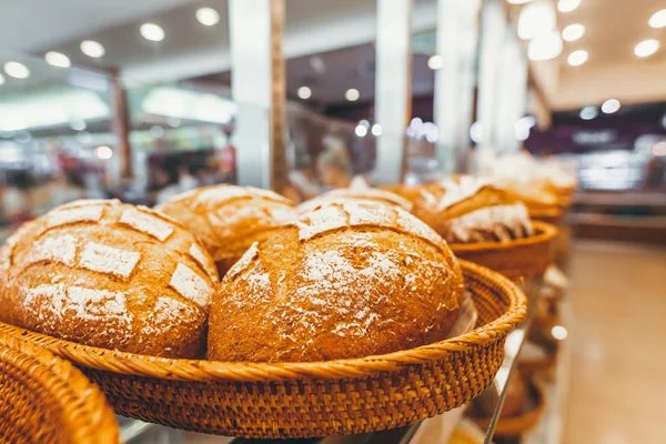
**What is the Euclidean distance between the surface at [82, 265] and the crusty bread loaf at pixel [337, 289]? Tell me briefly.**
approx 25.1 centimetres

**How much distance separates the camera from the surface at [403, 379]? Tell me briefly.**
42.5 centimetres.

**Could you check if the crusty bread loaf at pixel [337, 289] is closer to the camera than 80 centimetres? Reply YES or NO.**
YES

**What's the distance from my viewpoint to the surface at [82, 265]? Tell me briefly.**
Roughly 50.5 centimetres from the viewpoint.

